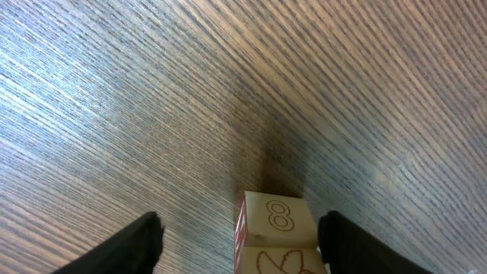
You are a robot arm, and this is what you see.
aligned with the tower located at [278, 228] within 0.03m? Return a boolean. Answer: true
